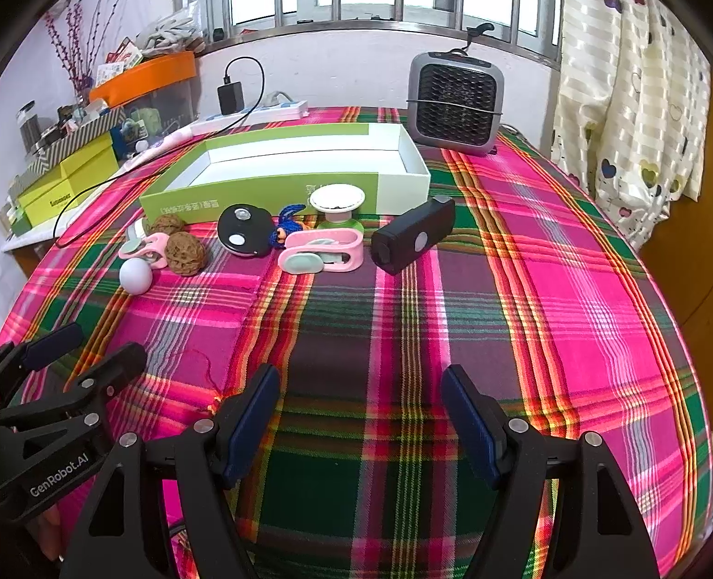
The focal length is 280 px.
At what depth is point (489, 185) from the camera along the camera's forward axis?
0.832 ft

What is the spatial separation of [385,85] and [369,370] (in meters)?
0.653

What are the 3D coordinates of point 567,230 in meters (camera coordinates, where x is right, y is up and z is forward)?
(0.198, 0.057, 0.206)

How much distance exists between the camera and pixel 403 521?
77 mm

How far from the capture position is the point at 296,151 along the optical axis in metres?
0.297

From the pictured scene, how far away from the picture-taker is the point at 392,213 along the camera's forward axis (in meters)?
0.202

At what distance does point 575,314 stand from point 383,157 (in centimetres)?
24.3

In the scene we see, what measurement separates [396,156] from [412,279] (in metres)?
0.188

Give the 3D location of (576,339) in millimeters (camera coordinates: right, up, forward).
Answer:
(132, -29, 129)

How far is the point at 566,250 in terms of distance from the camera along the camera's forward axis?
0.610 ft

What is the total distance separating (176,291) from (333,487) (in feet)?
0.485

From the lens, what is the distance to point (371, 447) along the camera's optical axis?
0.324ft

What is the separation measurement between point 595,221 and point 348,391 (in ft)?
1.051

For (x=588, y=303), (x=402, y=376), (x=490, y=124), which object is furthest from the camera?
(x=490, y=124)

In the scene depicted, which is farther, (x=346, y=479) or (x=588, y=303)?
(x=588, y=303)

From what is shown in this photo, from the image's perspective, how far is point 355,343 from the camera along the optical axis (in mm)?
133

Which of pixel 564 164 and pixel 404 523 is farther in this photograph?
pixel 564 164

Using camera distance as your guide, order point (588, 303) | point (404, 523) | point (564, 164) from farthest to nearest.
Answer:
point (564, 164), point (588, 303), point (404, 523)

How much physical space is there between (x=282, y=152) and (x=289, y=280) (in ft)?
0.695

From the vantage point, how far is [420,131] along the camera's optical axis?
30.3 cm

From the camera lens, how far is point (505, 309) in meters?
0.146

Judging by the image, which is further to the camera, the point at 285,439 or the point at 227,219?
the point at 227,219

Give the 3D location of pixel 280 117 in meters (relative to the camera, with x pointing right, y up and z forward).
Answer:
(-0.137, 0.313, 0.430)
